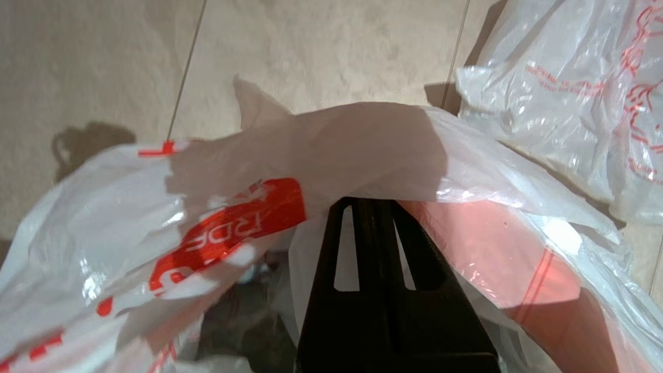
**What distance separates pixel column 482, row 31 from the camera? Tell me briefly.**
It's 45.1cm away.

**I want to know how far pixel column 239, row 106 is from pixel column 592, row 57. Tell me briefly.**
roughly 36.5cm

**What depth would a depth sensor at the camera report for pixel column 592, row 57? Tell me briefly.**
Its depth is about 34.6cm.

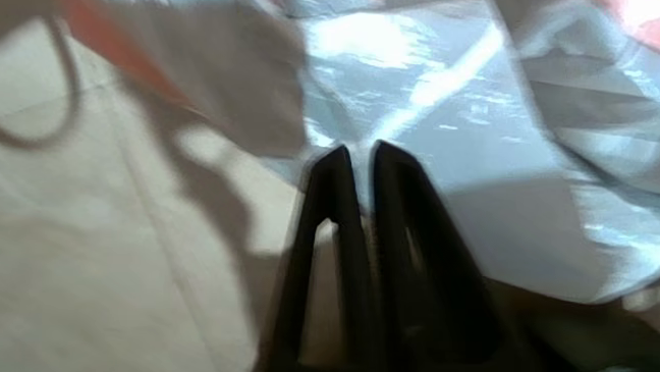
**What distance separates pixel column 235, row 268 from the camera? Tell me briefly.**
It's 54.0cm away.

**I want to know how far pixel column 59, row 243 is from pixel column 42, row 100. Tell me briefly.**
roughly 11.2cm

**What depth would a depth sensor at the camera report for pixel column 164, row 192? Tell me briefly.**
Its depth is about 48.9cm.

